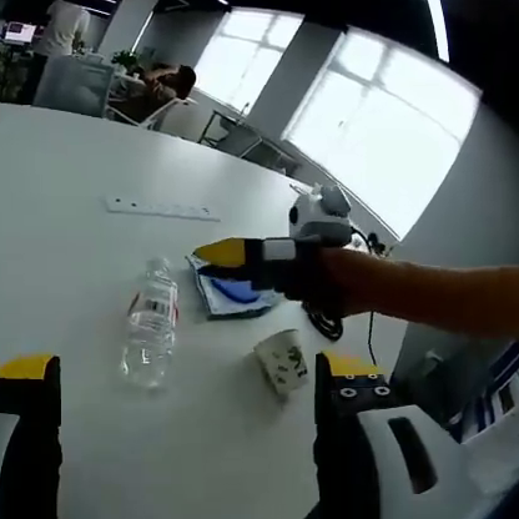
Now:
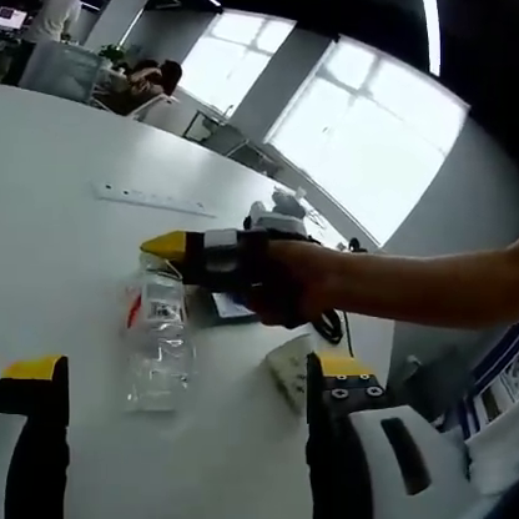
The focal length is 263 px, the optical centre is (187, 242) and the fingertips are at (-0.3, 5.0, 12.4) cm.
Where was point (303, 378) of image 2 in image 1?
[285, 371]
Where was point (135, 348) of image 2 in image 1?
[130, 344]
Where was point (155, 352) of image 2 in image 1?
[148, 347]
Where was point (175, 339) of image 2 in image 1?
[166, 335]
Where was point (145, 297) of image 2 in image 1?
[141, 299]
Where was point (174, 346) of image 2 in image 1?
[164, 341]
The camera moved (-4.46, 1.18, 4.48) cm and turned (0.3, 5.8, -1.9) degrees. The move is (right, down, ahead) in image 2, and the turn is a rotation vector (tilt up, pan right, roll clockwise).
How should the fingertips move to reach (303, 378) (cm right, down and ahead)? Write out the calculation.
In image 1: (285, 371)
Lens distortion: too large to triangulate
Depth by eye ≈ 26.0 cm
Right of the camera ≈ 13.7 cm
Down from the camera ≈ 16.1 cm
From the fingertips = (right, down, depth) - fingertips = (13.7, 16.1, 26.0) - (-0.3, 5.0, 12.4) = (14.0, 11.1, 13.6) cm
Between the fingers? no
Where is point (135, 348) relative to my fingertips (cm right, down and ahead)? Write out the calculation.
In image 1: (130, 344)
Lens distortion: small
With the camera's turn undone = (130, 344) rotated by (-0.3, -5.8, 1.9) degrees = (98, 346)
Disparity in x = 98 - 135 = -37 px
Pixels from centre = 98 - 187 = -89 px
Depth = (focal length * move right - pixels from centre * move ahead) / disparity = (263 * (-4.46) - (-89) * 4.48) / (-37) = (-1172.98 - (-398.72)) / (-37) = -774.26 / (-37) = 20.9 cm
Right of the camera ≈ -4.5 cm
Down from the camera ≈ 9.0 cm
From the fingertips = (right, down, depth) - fingertips = (-4.5, 9.0, 20.9) - (-0.3, 5.0, 12.4) = (-4.2, 4.0, 8.5) cm
Between the fingers? no
